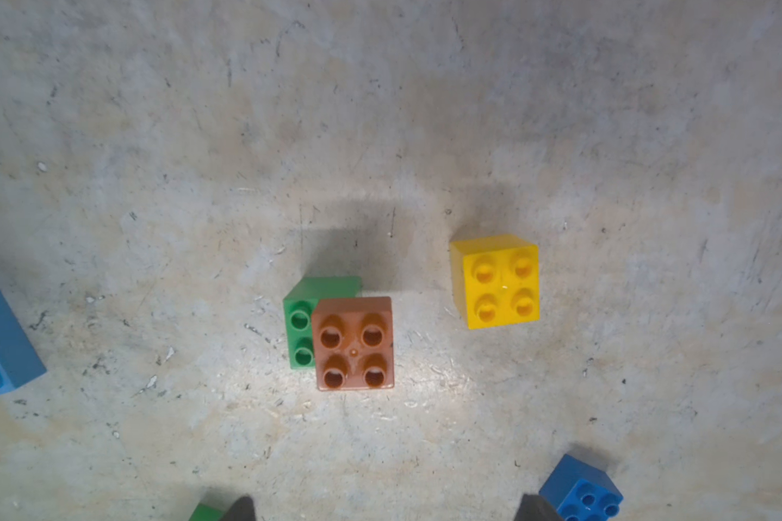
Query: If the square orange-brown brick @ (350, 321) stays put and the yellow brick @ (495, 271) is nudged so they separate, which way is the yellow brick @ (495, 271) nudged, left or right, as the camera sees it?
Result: Right.
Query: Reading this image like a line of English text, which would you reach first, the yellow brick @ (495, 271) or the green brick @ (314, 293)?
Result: The green brick.
